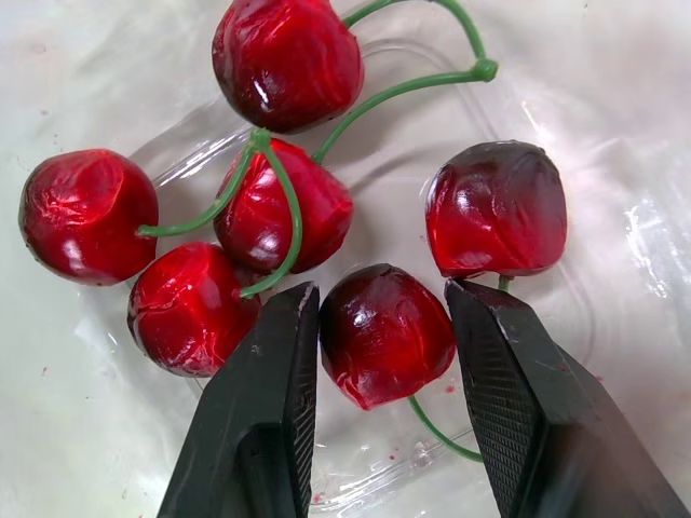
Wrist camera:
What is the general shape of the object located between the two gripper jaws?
Roughly round
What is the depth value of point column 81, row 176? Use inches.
3.8 in
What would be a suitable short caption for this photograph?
Gripper reaching among glossy artificial-looking cherries
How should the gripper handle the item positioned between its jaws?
It should close gently and evenly on both sides, as the glossy skin appears wrinkled and could be damaged.
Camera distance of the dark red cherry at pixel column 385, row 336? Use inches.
3.5 in
